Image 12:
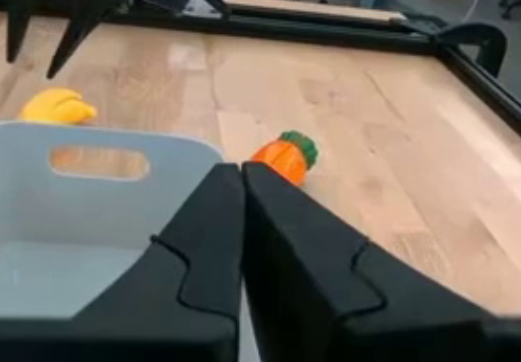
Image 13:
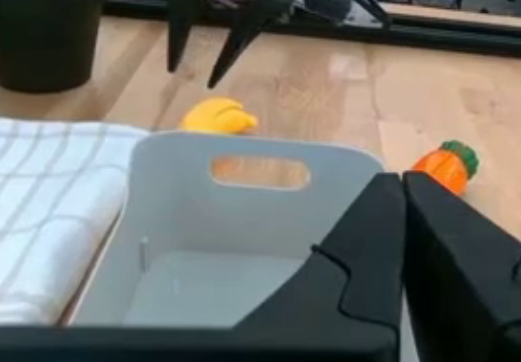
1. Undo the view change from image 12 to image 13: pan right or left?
Right
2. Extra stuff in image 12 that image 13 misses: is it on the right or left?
Right
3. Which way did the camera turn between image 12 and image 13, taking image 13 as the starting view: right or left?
Right
